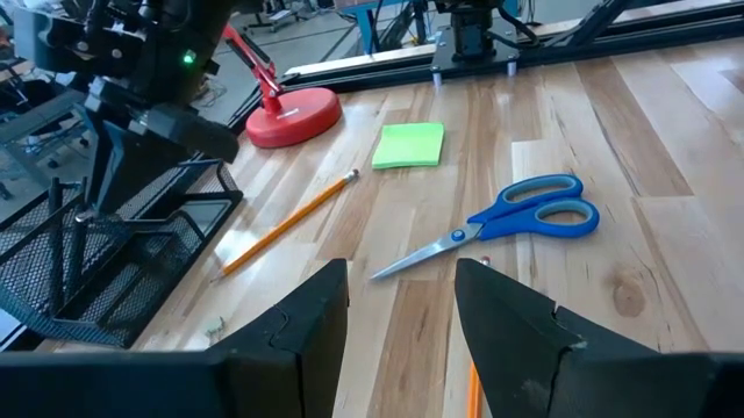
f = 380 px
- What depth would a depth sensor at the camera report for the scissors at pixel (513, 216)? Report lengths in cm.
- around 30.5 centimetres
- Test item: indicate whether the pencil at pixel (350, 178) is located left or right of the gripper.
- left
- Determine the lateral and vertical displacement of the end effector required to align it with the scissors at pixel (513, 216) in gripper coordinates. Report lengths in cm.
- 10.2 centimetres to the right, then 5.2 centimetres down
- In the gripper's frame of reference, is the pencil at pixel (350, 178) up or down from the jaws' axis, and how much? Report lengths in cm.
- 5.3 centimetres down
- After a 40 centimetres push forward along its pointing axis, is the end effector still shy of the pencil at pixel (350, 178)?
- nope
